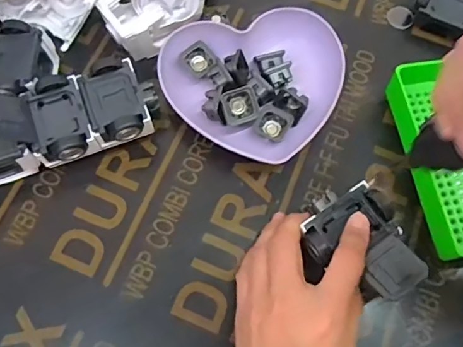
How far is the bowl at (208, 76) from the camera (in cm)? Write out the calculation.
Opposite edges: (157, 76), (345, 76)
Actual size ~ 15.2 cm
Size in pixels = 345 - 157 = 188 px
Focal length ~ 470 px
Depth = focal length * actual size / size in pixels = 470 * 15.2 / 188 = 38.0 cm
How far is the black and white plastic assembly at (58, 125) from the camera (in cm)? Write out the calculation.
Opposite edges: (64, 77), (87, 155)
Actual size ~ 6.2 cm
Size in pixels = sqrt((87 - 64)**2 + (155 - 77)**2) = 81 px
Depth = focal length * actual size / size in pixels = 470 * 6.2 / 81 = 36.0 cm
